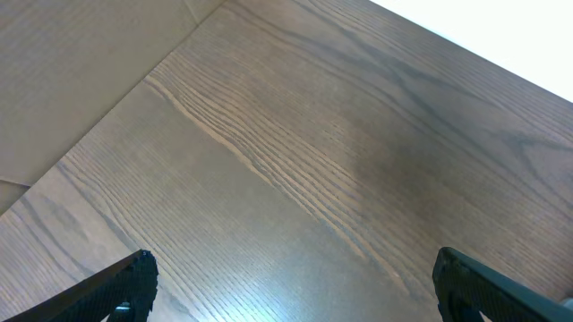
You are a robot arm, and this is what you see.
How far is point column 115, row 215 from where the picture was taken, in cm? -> 41.8
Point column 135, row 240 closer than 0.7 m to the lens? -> yes
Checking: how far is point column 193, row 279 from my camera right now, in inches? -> 14.9
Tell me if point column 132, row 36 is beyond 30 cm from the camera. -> yes
